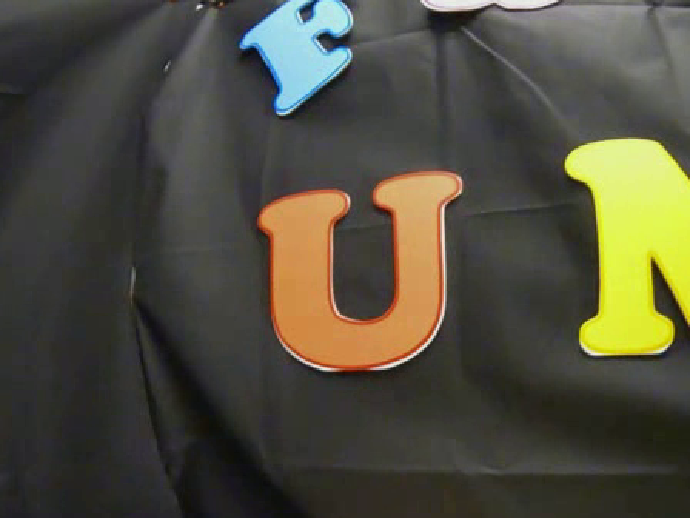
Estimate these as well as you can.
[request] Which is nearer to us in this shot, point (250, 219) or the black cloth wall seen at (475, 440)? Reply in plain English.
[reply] For point (250, 219) versus the black cloth wall seen at (475, 440), closer to the camera is the black cloth wall seen at (475, 440).
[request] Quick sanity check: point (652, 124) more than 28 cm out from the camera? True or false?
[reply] True
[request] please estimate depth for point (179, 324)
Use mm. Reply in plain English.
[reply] The camera sees point (179, 324) at a depth of 767 mm.
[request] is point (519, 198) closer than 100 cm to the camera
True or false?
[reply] True
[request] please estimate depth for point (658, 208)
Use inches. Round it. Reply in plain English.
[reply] From the viewpoint of this photo, point (658, 208) is 20 in away.
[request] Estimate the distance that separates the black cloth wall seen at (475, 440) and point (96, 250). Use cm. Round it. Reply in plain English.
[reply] The distance separating the black cloth wall seen at (475, 440) and point (96, 250) is roughly 70 cm.
